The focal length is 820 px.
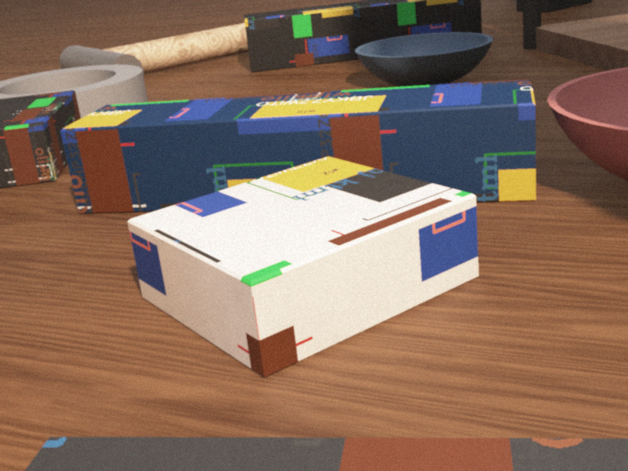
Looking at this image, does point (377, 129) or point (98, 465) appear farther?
point (377, 129)

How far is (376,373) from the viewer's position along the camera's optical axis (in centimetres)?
20.6

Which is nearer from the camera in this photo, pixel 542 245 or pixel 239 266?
pixel 239 266

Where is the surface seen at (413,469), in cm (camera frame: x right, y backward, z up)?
(1.4, -11.7, -3.4)

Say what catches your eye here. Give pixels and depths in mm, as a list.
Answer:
- bowl (425, 64): 489 mm

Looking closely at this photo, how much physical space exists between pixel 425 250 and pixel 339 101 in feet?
0.375

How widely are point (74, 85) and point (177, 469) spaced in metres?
0.500

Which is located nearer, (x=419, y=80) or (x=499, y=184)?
(x=499, y=184)

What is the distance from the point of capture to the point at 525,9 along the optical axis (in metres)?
0.592

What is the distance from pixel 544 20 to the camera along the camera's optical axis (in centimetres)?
72.8

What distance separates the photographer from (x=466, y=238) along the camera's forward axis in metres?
0.243

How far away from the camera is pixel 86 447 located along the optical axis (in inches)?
5.13

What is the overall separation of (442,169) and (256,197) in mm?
85

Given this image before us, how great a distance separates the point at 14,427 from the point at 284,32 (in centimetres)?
47.2

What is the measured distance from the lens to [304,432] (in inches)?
7.32

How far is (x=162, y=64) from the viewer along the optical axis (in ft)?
2.220

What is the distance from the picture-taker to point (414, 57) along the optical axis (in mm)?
487

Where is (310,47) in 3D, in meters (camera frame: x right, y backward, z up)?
(-0.003, -0.629, 0.145)
